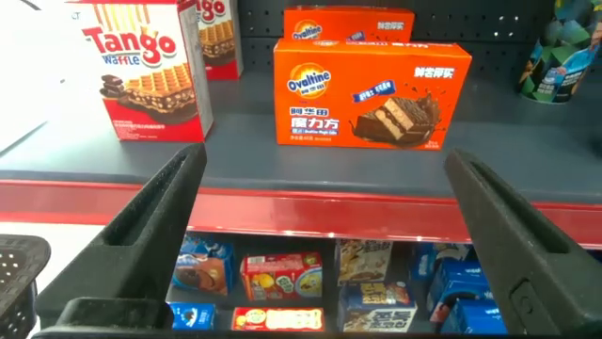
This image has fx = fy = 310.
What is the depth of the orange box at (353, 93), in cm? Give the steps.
Physical span ≈ 16.7 cm
Edges: (274, 91), (457, 97)
Apparent span = √((457 − 274)² + (97 − 91)²) = 183 px
Distance from the camera = focal length × physical span ÷ apparent span = 310 × 16.7 ÷ 183 = 28.3 cm
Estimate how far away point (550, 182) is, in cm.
28.5
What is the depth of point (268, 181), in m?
0.276
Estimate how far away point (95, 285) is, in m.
0.065
